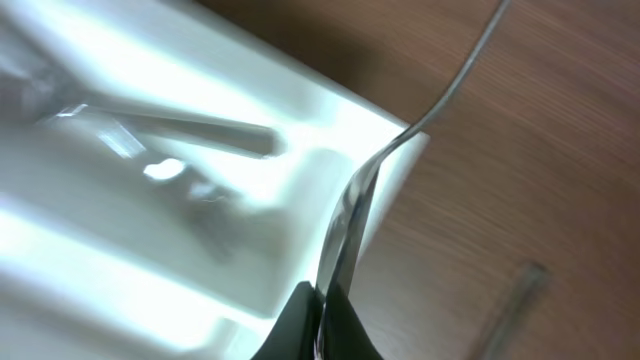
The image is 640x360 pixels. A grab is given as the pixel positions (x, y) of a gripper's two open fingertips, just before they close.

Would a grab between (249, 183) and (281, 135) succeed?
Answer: No

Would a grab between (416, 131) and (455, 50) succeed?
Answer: No

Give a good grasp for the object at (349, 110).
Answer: [[320, 133], [356, 87]]

